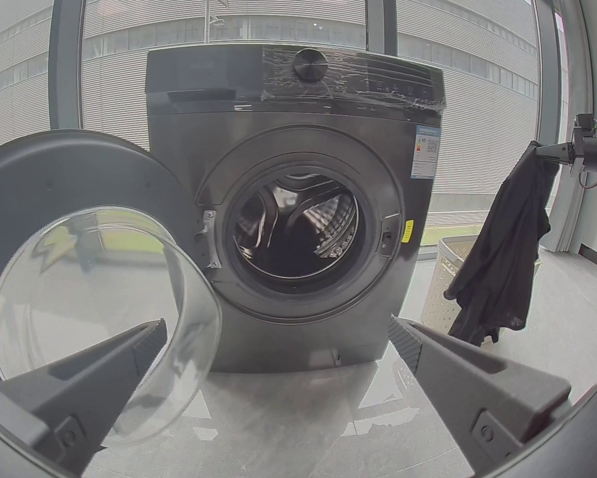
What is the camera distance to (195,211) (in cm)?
37.6

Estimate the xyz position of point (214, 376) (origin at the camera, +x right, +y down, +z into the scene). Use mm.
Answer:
(-244, 429, 655)

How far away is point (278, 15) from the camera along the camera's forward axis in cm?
74.5

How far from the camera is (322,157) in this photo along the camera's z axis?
427mm

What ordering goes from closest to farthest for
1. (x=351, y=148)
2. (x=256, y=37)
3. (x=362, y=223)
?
(x=351, y=148), (x=362, y=223), (x=256, y=37)

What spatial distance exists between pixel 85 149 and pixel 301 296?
50.4 centimetres

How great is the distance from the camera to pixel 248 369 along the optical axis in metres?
0.660

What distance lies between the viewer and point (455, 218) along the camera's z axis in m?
1.382

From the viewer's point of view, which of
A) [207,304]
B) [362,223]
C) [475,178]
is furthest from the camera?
[475,178]

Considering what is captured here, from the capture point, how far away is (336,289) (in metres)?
0.568

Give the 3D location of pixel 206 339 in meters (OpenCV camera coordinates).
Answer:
(-0.132, 0.152, 0.325)

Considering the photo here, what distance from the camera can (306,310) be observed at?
22.95 inches

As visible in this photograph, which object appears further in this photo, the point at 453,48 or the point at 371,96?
the point at 453,48

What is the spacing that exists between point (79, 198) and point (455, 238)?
1041mm

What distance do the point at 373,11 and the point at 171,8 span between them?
3.025 feet

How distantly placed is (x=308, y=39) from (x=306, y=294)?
40.57 inches

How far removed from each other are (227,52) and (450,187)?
4.647ft

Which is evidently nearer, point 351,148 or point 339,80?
point 339,80

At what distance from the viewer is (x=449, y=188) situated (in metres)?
1.277

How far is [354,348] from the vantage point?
680mm

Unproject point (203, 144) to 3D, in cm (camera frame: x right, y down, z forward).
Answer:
(-16.7, -16.5, 37.5)

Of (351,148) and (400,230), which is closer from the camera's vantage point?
(351,148)

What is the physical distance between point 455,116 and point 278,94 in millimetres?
1254
